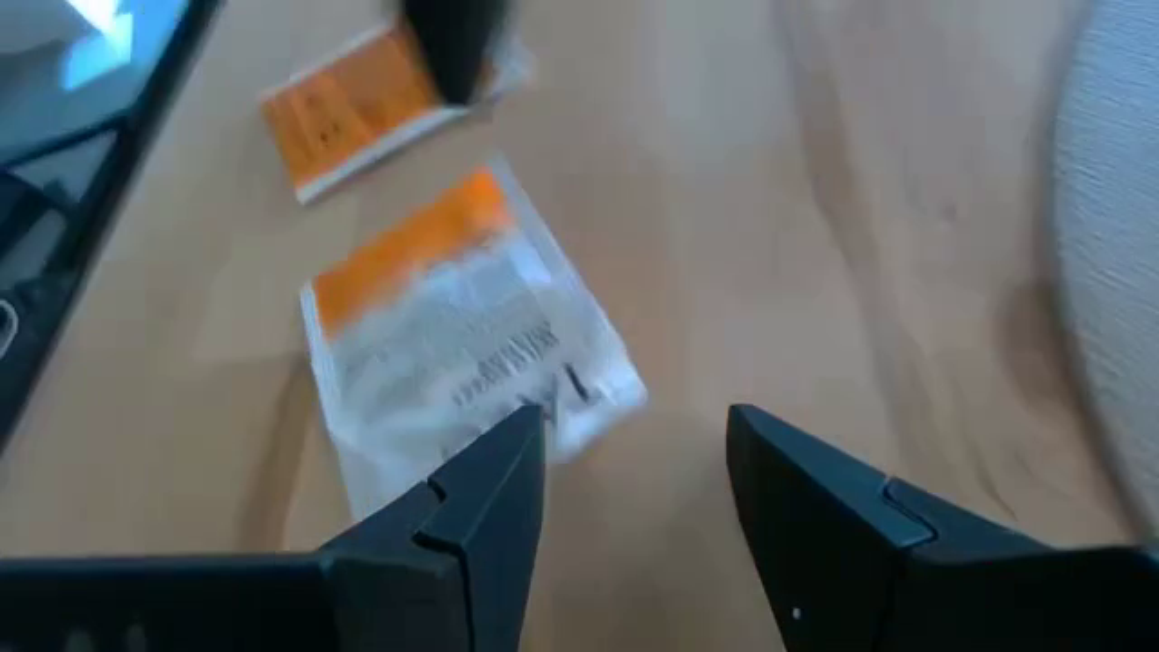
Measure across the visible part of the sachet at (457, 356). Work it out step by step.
True size ≈ 6.7 cm
Edges: (332, 440), (578, 276)
Size in pixels = √((578 - 332)² + (440 - 276)²) = 296 px
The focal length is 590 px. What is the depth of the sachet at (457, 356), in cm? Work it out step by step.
Depth = focal length × true size / size in pixels = 590 × 6.7 / 296 = 13.4 cm
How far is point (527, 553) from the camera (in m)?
0.089
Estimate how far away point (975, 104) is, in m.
0.132
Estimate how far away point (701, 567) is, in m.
0.101
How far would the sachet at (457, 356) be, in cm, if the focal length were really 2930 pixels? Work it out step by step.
Depth = focal length × true size / size in pixels = 2930 × 6.7 / 296 = 66.3 cm
